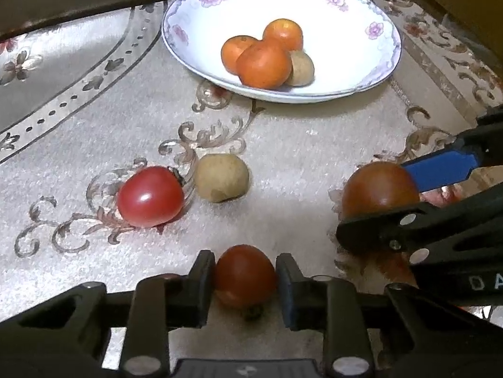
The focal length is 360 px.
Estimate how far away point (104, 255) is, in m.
0.169
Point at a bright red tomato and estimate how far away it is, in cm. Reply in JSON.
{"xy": [149, 196], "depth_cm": 16.7}
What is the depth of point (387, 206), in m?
0.151
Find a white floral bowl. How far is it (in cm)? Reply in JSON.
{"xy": [362, 38], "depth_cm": 26.5}
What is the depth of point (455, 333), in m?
0.064
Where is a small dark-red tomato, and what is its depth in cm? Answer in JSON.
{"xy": [244, 276], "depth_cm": 13.5}
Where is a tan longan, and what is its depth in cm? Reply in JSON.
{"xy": [221, 177], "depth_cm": 17.8}
